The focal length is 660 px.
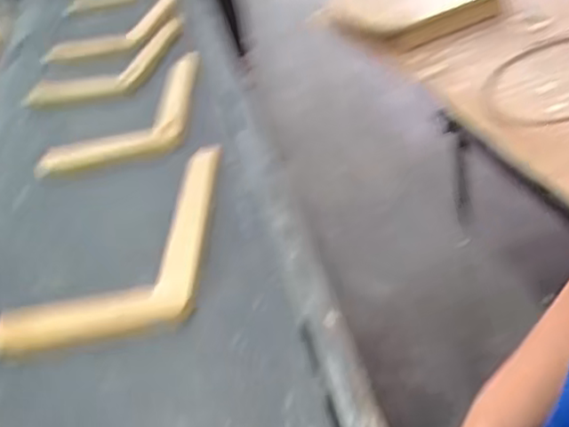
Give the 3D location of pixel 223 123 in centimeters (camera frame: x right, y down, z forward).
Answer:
(-12.8, -19.0, 137.9)

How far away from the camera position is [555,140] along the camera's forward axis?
3.994ft

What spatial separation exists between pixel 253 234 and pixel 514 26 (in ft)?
2.96

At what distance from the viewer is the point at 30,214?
115.9 cm

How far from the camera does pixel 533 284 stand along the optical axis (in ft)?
5.46

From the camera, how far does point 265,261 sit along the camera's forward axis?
1003 millimetres

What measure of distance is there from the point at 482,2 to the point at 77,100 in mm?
989

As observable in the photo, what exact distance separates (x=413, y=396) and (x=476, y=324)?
24.1cm

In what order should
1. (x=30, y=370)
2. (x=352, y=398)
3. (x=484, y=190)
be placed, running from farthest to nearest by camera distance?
(x=484, y=190) > (x=30, y=370) > (x=352, y=398)

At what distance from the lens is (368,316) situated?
1676 millimetres

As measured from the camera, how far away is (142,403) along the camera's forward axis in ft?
2.65

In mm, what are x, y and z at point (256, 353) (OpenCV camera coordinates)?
(-37, 186, 870)

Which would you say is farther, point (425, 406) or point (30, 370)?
point (425, 406)

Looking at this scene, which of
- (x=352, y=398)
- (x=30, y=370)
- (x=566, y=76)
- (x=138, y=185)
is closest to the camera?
(x=352, y=398)

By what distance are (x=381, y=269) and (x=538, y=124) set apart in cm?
78.8

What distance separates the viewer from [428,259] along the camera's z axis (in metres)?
1.98

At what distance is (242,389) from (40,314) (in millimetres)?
322

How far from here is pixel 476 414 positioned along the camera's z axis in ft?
1.57

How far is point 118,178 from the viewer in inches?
45.51

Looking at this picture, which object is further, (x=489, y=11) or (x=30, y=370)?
(x=489, y=11)

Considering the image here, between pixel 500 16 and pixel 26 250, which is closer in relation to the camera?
pixel 26 250

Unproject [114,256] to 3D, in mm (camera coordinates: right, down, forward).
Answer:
(-312, 79, 1193)

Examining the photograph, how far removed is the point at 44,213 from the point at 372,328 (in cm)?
86.0
